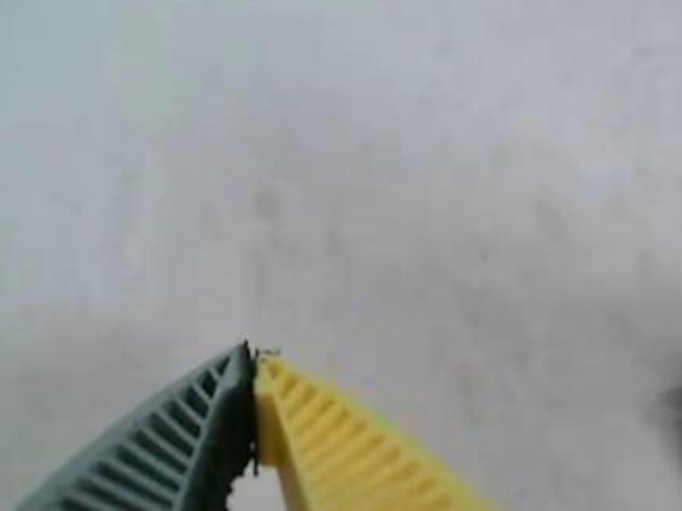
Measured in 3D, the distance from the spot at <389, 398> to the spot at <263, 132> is 0.089 m.
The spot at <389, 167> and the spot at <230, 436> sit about 0.119 m from each other.
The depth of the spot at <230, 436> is 0.110 m.
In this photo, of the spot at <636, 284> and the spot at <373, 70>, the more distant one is the spot at <373, 70>.
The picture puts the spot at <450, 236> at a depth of 0.201 m.
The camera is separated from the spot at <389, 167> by 0.212 m.
